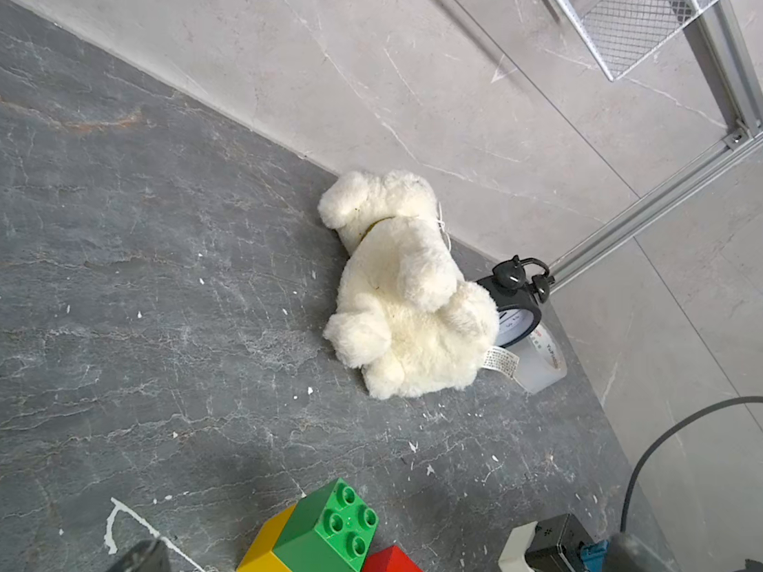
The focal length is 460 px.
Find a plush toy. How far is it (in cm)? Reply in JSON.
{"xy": [412, 328], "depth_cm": 40.8}
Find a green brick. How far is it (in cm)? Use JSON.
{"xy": [329, 528], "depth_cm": 22.3}
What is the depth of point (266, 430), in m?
0.325
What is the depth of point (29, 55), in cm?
35.9
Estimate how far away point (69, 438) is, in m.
0.242
